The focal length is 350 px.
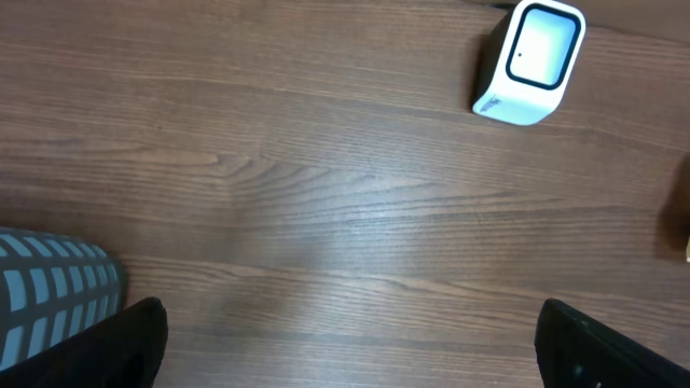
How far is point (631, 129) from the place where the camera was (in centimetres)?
48.9

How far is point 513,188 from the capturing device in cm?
45.7

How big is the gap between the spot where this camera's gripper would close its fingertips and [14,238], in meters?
0.278

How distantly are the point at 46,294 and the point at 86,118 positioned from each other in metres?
0.246

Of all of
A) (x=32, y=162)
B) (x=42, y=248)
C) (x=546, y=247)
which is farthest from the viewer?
(x=546, y=247)

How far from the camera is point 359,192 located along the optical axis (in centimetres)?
43.0

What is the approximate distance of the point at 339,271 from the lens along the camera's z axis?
1.366 ft

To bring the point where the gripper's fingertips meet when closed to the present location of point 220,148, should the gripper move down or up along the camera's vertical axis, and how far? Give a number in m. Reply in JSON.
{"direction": "up", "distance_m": 0.090}

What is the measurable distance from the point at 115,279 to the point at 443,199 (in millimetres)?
376

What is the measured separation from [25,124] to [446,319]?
0.538 m

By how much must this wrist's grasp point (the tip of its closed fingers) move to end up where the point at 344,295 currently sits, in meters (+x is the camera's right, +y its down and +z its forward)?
(-0.002, 0.085, 0.319)

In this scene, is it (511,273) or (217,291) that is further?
(511,273)

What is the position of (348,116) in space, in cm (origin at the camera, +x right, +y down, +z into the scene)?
(0.3, -9.8, 43.8)

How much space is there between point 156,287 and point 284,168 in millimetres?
195

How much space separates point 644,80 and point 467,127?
0.938ft

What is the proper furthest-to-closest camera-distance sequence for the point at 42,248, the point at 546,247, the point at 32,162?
the point at 546,247 > the point at 32,162 > the point at 42,248

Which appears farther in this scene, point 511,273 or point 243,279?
point 511,273

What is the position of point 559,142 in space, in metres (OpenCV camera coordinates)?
(0.288, -0.072, 0.472)

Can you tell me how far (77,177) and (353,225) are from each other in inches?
12.55

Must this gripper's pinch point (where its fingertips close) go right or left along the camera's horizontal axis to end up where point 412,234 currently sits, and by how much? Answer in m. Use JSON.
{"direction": "right", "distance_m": 0.082}

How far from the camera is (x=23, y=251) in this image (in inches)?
9.34

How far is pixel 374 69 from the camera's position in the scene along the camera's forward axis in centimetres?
44.9

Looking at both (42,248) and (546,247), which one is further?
(546,247)

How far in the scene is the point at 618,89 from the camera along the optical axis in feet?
1.616

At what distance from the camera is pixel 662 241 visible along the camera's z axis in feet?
1.564

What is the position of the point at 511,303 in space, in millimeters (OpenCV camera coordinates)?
(208, 136, 440)

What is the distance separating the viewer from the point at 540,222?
457mm
